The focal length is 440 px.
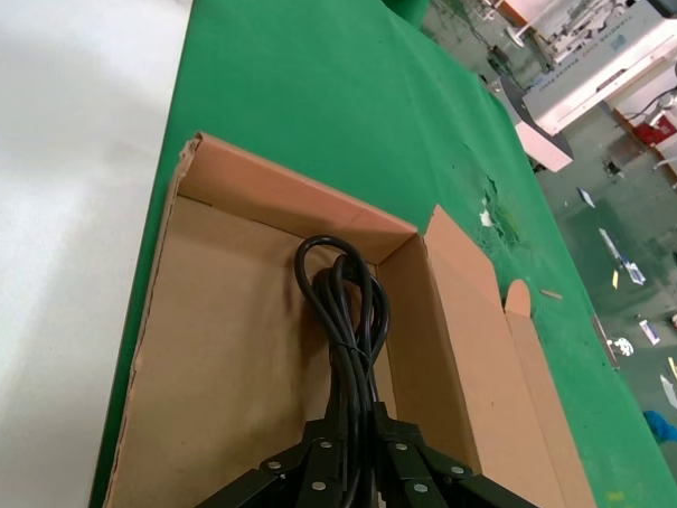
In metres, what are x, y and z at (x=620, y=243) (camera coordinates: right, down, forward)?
(2.375, -0.090, 3.676)

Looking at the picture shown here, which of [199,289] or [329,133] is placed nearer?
[199,289]

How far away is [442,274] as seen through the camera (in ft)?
1.09

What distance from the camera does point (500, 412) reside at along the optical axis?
31.4cm

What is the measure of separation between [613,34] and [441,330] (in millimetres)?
3178

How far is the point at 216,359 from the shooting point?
23.8cm

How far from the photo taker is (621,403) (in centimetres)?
51.2

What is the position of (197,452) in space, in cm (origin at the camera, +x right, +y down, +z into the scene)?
(-6.8, 9.5, 20.9)

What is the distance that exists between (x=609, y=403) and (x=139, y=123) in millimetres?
547

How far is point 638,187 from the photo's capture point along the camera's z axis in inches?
212.83

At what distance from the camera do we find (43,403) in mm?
177

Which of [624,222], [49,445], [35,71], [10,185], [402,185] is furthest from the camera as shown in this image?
[624,222]

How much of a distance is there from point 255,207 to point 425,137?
329 mm

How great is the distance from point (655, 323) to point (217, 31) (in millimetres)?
3720

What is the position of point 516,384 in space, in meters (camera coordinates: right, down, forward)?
(0.155, 0.113, 0.381)

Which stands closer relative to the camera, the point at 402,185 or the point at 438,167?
the point at 402,185

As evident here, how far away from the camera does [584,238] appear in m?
3.17

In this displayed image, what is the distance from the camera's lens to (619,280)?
316.3 cm

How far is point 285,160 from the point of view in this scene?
0.36 metres

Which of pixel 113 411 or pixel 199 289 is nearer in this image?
pixel 113 411

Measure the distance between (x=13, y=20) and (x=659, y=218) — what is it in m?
6.37

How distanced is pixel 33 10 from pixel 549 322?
1.801ft

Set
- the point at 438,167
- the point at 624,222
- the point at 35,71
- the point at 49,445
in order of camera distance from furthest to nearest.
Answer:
the point at 624,222
the point at 438,167
the point at 35,71
the point at 49,445
